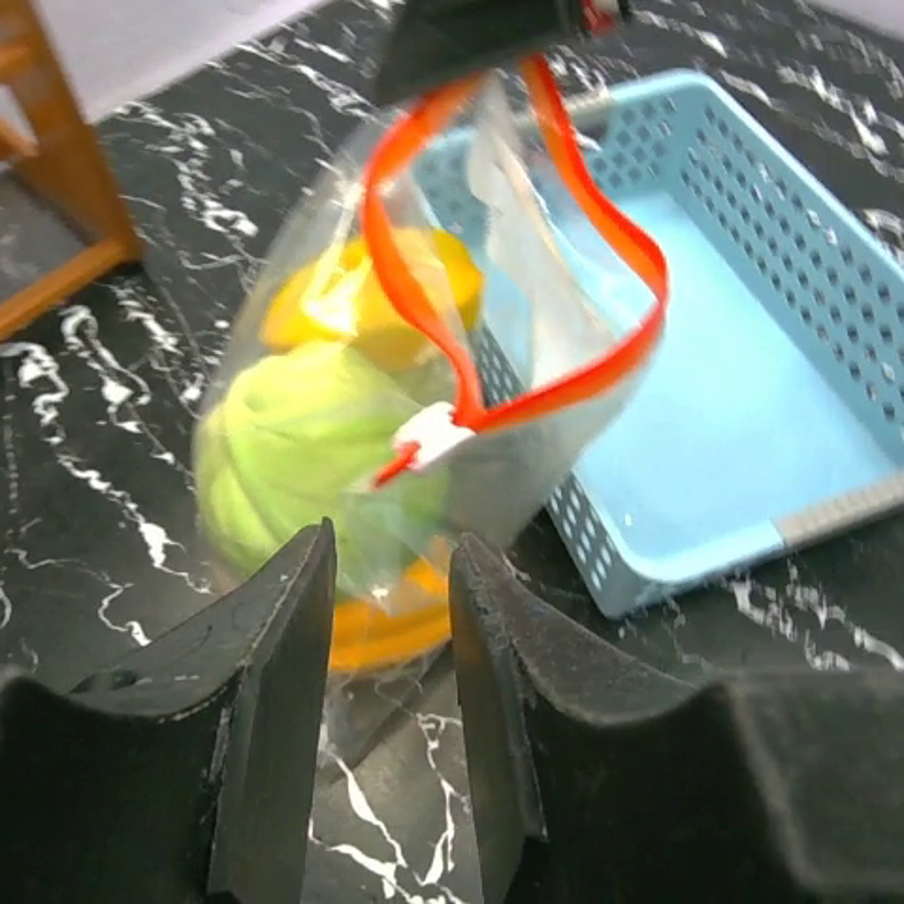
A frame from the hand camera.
<question>How far should you strafe to line up with the tray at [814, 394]? Roughly is fine.</question>
<answer>Around 25 cm to the right.</answer>
<question>Advance the TCP 50 cm along its approach direction: would it remain short of the tray?</question>
<answer>No</answer>
